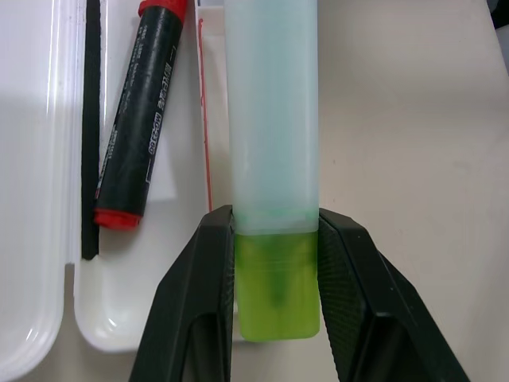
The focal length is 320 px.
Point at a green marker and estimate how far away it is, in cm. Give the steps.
Position in the image: (273, 159)
Edge pixels: (232, 170), (318, 169)
Span in pixels = sqrt((318 - 232)^2 + (170 - 169)^2) = 86 px
Real span ≈ 2.4 cm
Depth = focal length * real span / span in pixels = 320 * 2.4 / 86 = 8.9 cm
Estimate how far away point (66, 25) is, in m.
0.133
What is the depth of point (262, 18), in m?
0.082
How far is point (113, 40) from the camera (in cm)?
14.3
